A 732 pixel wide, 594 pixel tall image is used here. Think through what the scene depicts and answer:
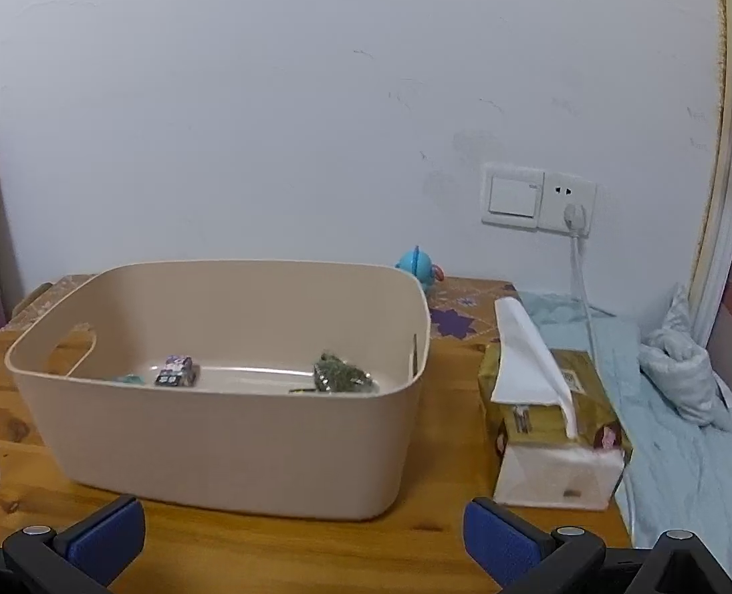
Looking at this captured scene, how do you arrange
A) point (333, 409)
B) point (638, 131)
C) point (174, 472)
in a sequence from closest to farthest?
point (333, 409)
point (174, 472)
point (638, 131)

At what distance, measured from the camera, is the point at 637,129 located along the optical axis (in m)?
0.647

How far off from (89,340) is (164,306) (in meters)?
0.176

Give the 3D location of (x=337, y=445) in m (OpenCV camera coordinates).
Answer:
(-0.016, 0.084, 0.275)

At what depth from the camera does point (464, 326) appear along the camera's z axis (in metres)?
0.601

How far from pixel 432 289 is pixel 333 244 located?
0.160 meters

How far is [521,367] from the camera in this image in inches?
15.59

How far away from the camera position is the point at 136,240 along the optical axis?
73.7cm

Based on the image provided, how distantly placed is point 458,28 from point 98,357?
0.601m

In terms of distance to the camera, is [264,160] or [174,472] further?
[264,160]

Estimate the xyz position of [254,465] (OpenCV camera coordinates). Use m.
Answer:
(-0.067, 0.101, 0.282)

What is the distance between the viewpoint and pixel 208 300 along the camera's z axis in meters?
0.458

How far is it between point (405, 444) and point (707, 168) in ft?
2.362

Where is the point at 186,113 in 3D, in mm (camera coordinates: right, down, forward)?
(-248, -276, 658)

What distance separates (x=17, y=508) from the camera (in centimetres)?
29.6

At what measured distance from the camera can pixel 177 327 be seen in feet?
1.532

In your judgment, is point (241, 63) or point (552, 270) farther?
point (552, 270)

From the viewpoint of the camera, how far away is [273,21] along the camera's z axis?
606 mm

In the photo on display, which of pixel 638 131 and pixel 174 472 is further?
pixel 638 131

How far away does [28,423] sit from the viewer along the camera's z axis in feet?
1.293

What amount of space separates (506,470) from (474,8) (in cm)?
58.8

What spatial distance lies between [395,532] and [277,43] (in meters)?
0.614

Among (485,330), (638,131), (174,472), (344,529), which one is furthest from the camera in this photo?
(638,131)
